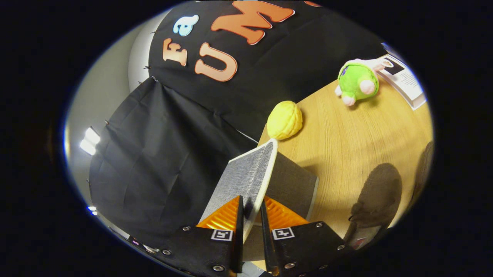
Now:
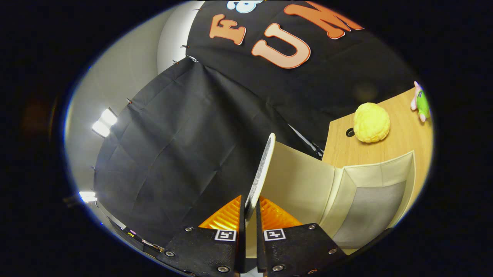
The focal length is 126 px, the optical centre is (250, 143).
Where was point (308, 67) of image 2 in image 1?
[241, 76]
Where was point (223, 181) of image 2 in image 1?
[184, 183]
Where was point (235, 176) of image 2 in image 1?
[193, 178]
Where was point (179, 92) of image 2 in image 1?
[144, 111]
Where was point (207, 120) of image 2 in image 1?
[166, 134]
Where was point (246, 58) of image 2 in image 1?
[192, 76]
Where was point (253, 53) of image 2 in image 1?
[196, 71]
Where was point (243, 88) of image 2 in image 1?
[194, 102]
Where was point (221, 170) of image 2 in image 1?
[181, 174]
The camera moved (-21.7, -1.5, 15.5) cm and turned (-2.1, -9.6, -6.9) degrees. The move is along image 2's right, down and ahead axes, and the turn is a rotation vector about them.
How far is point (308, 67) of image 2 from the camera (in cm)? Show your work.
Match in image 1: (241, 76)
Lens distortion: too large to triangulate
Depth by eye ≈ 51.0 cm
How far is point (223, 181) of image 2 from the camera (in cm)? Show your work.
Match in image 1: (184, 183)
Lens distortion: too large to triangulate
Depth by eye ≈ 73.9 cm
